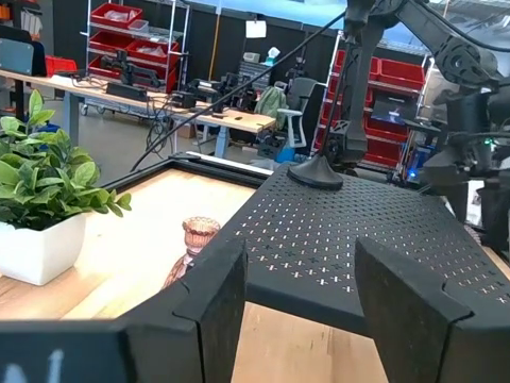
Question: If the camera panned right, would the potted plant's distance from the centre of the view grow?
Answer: yes

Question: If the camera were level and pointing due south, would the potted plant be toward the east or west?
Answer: east

